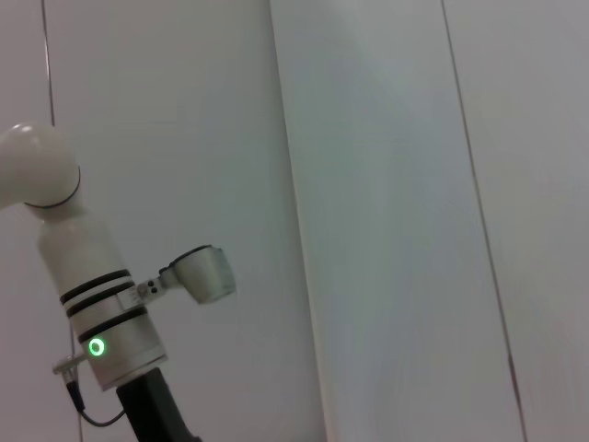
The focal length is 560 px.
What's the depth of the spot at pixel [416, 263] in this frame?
76.4 centimeters
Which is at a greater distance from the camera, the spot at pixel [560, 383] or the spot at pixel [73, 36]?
the spot at pixel [73, 36]
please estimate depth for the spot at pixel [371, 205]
82.4 centimeters
